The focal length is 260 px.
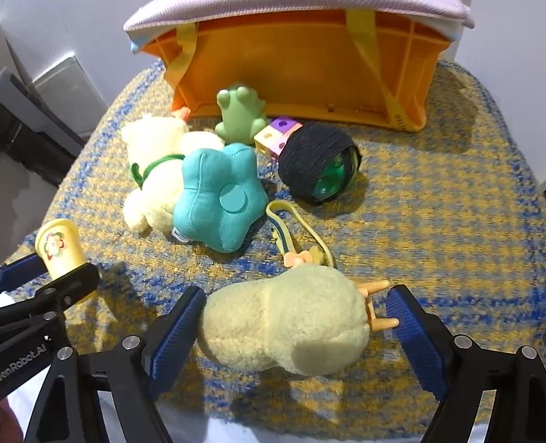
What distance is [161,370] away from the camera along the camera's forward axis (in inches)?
2.67

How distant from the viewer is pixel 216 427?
5.26 inches

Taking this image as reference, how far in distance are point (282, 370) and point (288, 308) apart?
8.2cm

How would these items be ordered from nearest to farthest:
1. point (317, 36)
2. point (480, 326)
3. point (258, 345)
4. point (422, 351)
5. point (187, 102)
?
point (422, 351), point (258, 345), point (480, 326), point (317, 36), point (187, 102)

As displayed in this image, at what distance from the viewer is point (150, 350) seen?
0.070 meters

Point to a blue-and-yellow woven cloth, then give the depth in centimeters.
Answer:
(440, 199), 18.1 centimeters

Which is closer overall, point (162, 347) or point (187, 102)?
point (162, 347)

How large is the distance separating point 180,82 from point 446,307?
0.977 ft

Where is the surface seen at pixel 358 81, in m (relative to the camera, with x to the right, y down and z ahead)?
(0.072, -0.121, 0.192)

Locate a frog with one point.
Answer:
(240,110)

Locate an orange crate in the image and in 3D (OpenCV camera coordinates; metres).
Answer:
[305,68], at (0.025, -0.131, 0.193)

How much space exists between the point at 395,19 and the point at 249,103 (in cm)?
13.8

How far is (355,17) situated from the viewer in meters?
0.124

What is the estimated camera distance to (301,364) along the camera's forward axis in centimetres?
8.7

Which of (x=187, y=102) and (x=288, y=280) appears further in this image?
(x=187, y=102)

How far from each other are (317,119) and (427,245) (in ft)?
0.490

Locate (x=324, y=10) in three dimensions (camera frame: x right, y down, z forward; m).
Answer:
(0.032, -0.145, 0.131)

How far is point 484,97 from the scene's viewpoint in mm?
229

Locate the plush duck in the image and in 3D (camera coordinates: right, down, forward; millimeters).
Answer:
[288, 329], at (5, 39, 88)

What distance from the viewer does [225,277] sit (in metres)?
0.182

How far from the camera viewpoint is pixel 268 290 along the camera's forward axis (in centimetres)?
10.3
